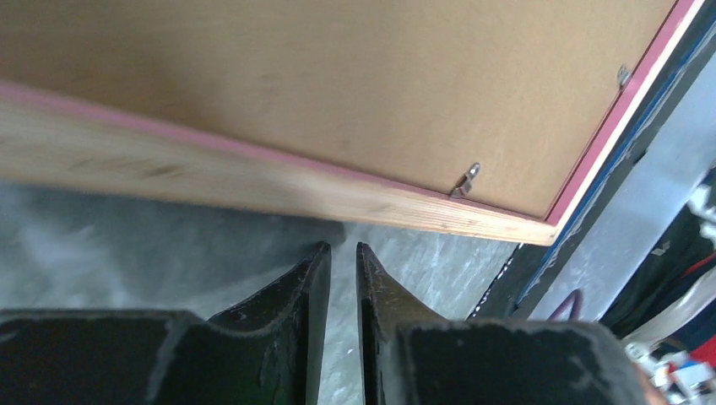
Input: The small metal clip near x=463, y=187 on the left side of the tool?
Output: No.
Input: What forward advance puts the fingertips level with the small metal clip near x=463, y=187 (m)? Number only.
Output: 0.042
